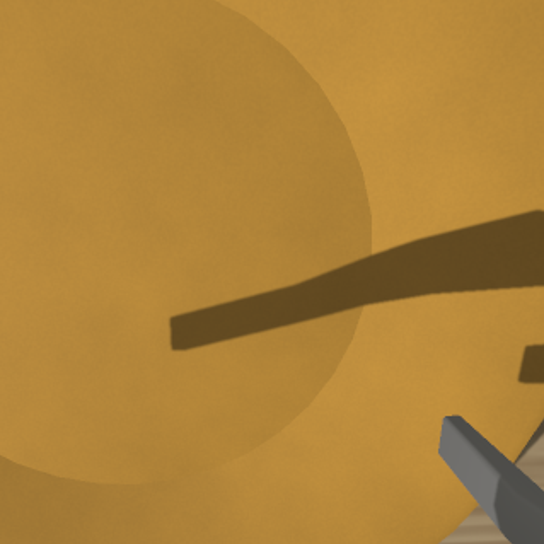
Give the depth of the plate located at [156, 205] relative to the camera. about 12.0 centimeters
How far is the spot at pixel [462, 152] from where the picture was taken? about 12.0 centimeters
Camera-to-spot at pixel [474, 423] range? about 13.4 centimeters
How far are the plate located at [156, 205] and the spot at pixel [157, 63] from each other? about 3.2 centimeters
Please determine how far apart the spot at pixel [418, 156] and the spot at pixel [483, 244] are. about 2.7 centimeters
Estimate the camera's range to the spot at pixel [157, 63]. about 11.2 centimeters
Quick one: depth of the spot at pixel [23, 457]? about 13.1 centimeters
Find the distance between the spot at pixel [483, 244] and the camera. about 12.5 centimeters
